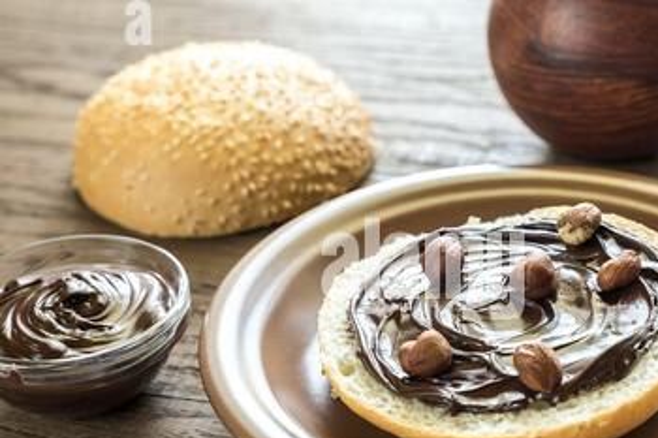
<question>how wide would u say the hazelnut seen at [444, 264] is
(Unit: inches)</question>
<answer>0.4 in, roughly.</answer>
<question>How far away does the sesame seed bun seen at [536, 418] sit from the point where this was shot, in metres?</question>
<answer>I'd say 0.411 m.</answer>
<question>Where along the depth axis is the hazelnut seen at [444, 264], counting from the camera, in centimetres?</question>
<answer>45.4 cm.</answer>
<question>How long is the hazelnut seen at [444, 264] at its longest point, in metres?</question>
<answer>around 0.015 m</answer>
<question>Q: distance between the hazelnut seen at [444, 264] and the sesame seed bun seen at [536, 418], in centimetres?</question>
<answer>That's roughly 6.2 cm.</answer>
